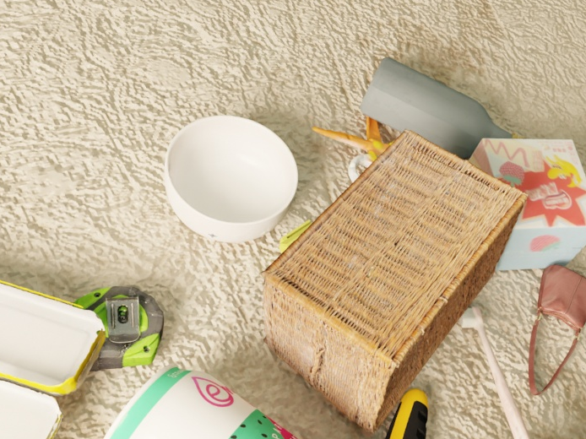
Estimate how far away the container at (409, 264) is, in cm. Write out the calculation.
Edge pixels: (467, 160), (303, 379)
Real span ~ 20.7 cm
Span in the image = sqrt((467 - 303)**2 + (379 - 160)**2) = 274 px
Focal length ~ 770 px
Depth = focal length * real span / span in the image = 770 * 20.7 / 274 = 58.2 cm
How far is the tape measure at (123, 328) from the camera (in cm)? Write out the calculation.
Edge pixels: (75, 302), (157, 303)
Real span ~ 5.9 cm
Span in the image = sqrt((157 - 75)**2 + (303 - 302)**2) = 82 px
Depth = focal length * real span / span in the image = 770 * 5.9 / 82 = 55.4 cm
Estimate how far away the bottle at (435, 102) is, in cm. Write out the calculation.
Edge pixels: (374, 72), (509, 137)
Real span ~ 14.2 cm
Span in the image = sqrt((509 - 374)**2 + (137 - 72)**2) = 150 px
Depth = focal length * real span / span in the image = 770 * 14.2 / 150 = 72.9 cm
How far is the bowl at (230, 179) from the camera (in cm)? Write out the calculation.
Edge pixels: (163, 178), (297, 178)
Real span ~ 10.9 cm
Span in the image = 297 - 163 = 134 px
Depth = focal length * real span / span in the image = 770 * 10.9 / 134 = 62.6 cm
